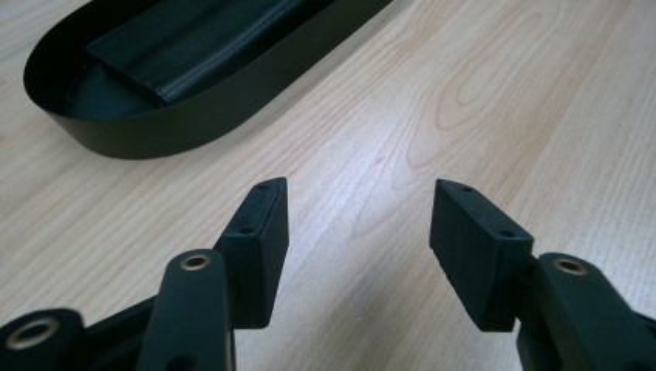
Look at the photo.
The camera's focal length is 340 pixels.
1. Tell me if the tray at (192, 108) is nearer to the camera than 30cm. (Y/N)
Y
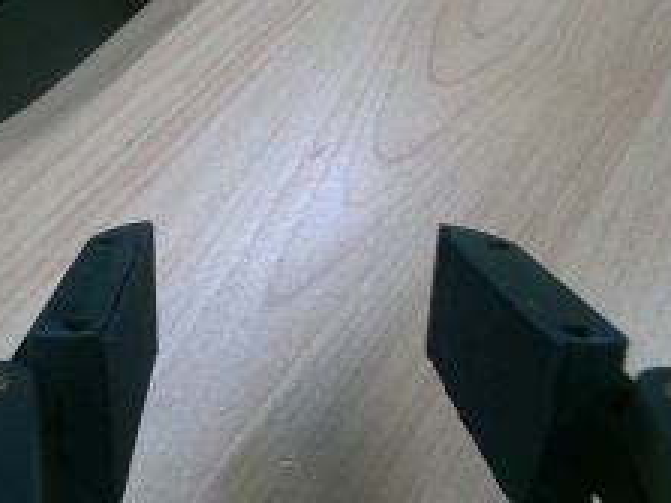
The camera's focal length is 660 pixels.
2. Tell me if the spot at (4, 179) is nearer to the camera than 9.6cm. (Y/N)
N
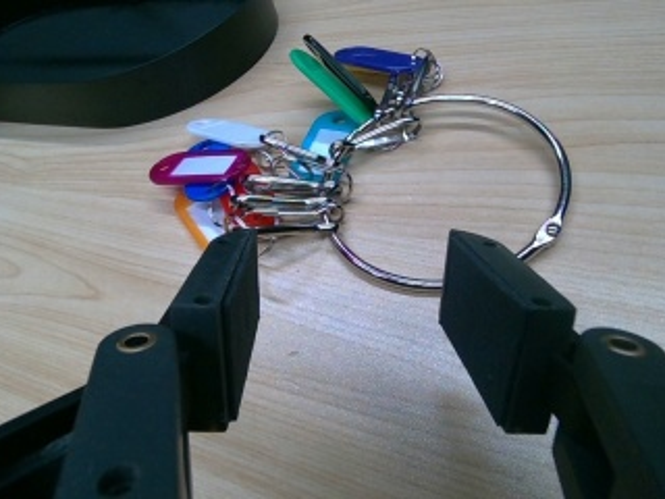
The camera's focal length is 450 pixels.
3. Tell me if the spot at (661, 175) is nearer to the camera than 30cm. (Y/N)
Y
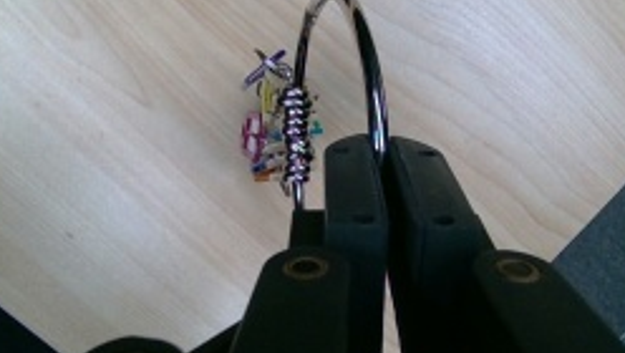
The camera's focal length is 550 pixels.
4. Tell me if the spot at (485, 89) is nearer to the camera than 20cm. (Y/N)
N
